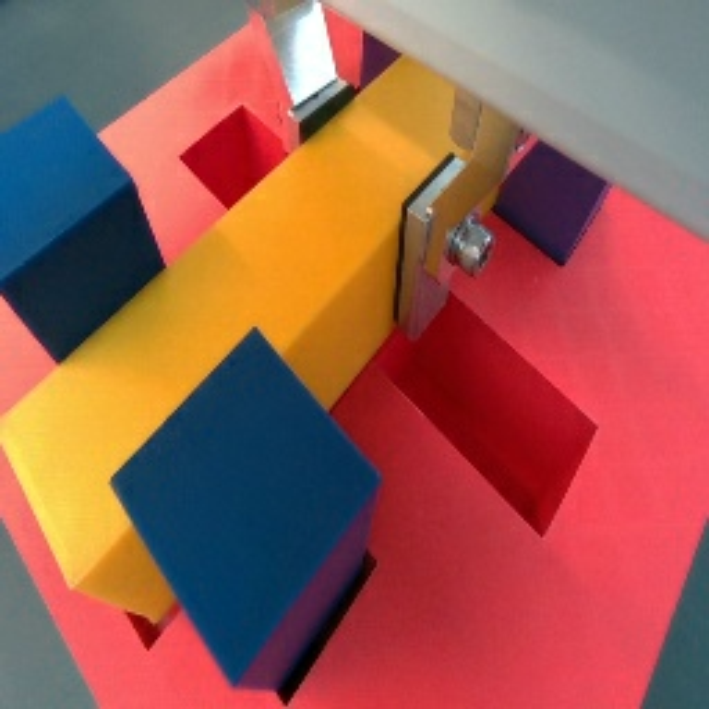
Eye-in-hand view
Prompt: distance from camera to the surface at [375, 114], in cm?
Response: Around 14.3 centimetres.

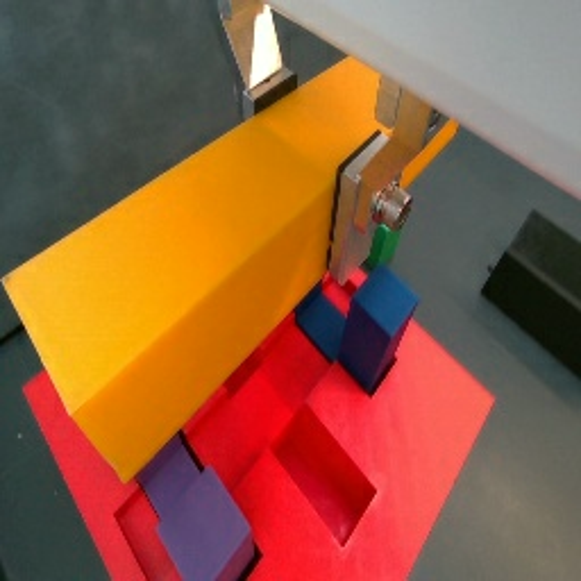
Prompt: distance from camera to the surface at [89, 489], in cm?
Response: Around 21.0 centimetres.

